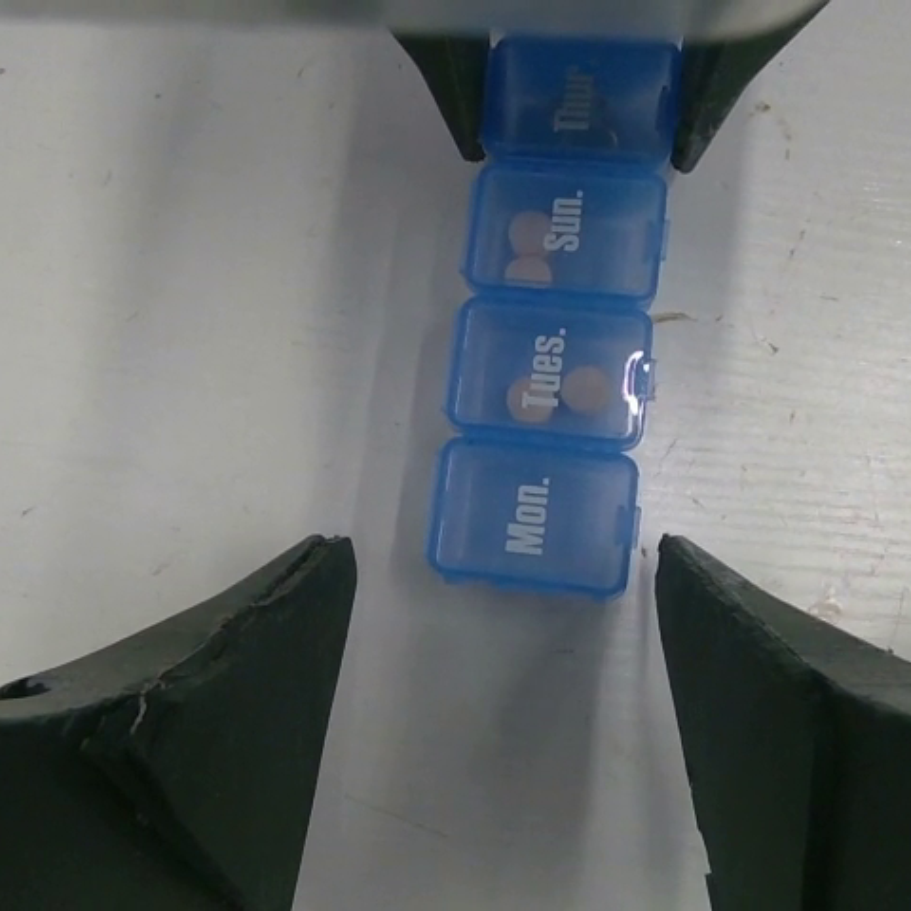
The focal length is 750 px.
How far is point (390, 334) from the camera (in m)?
0.171
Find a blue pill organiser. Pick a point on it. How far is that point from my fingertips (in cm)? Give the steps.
Where the fingertips would meet: at (500, 553), depth ≈ 14.9 cm
Blue pill organiser: at (526, 517), depth ≈ 14.4 cm
Ahead = object depth − fingertip depth = 14.4 − 14.9 = -0.5 cm
Right of the fingertips ≈ 0.5 cm
Down from the fingertips ≈ -0.8 cm
Straight-line distance = √(ahead² + right² + down²) = √((-0.5)² + 0.5² + (-0.8)²) = 1.1 cm
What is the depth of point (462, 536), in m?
0.144
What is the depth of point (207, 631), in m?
0.094
